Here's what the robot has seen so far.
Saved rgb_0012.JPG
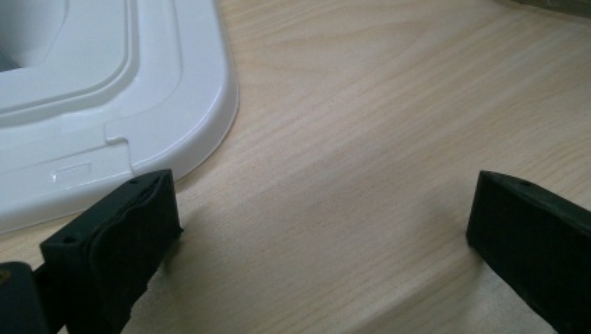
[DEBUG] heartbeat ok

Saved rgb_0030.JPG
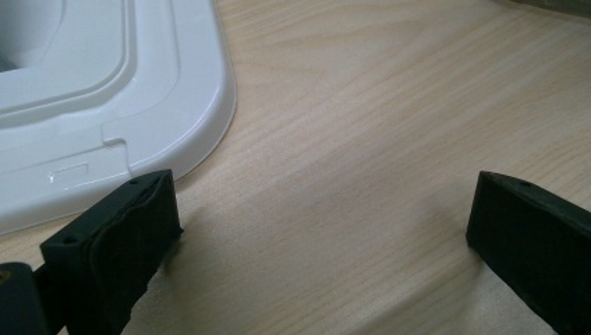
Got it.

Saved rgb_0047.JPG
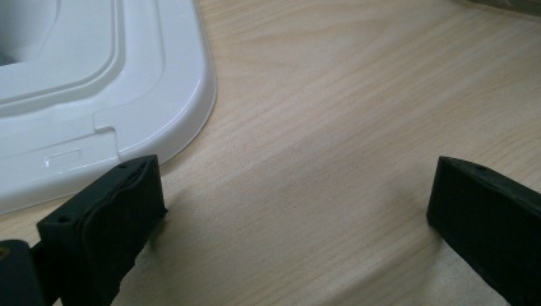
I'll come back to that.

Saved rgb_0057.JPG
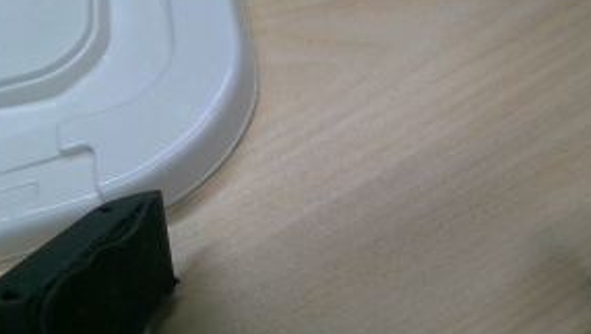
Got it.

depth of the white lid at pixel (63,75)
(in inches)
Roughly 4.7 inches.
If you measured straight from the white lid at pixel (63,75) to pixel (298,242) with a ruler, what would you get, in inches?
I'd say 2.9 inches.
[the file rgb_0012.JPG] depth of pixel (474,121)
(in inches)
Roughly 4.6 inches from the viewpoint.
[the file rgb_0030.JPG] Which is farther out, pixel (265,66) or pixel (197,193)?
It's pixel (265,66).
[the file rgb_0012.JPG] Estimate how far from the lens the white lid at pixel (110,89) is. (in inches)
4.4 inches, roughly.
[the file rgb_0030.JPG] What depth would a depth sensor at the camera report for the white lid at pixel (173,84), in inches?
Estimated at 4.3 inches.
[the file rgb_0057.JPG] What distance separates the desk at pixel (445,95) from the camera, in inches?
Maybe 4.6 inches.
